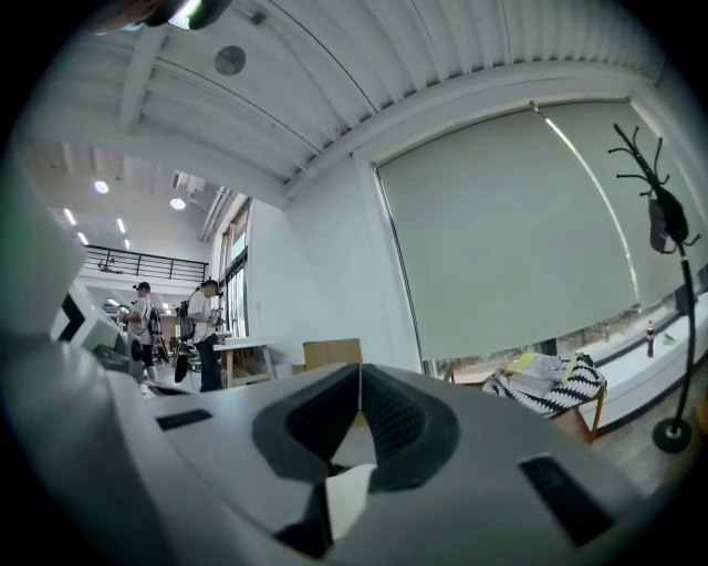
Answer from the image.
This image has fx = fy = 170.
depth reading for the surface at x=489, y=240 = 3 feet
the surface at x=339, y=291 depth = 4 feet
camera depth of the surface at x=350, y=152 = 5 feet
